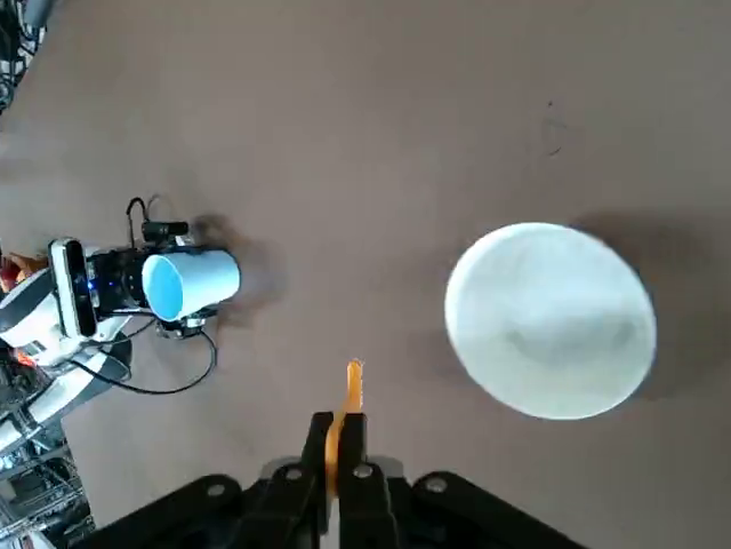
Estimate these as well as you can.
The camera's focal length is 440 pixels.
<question>Which one is deeper in the image, the spot at (658, 22) or the spot at (166, 445)?</question>
<answer>spot at (166, 445)</answer>
<question>I'd like the distance from the camera to the spot at (517, 229). Report lengths in inches. Leave out the unit.</question>
<answer>10.4</answer>
<question>how far behind the spot at (576, 325), depth-wise, is the spot at (159, 96)? Report lengths in inches. Leave out the unit.</question>
<answer>10.8</answer>
<question>Give the depth of the spot at (78, 190) relative to the camera. Report lengths in inches. Leave out the unit.</question>
<answer>30.7</answer>
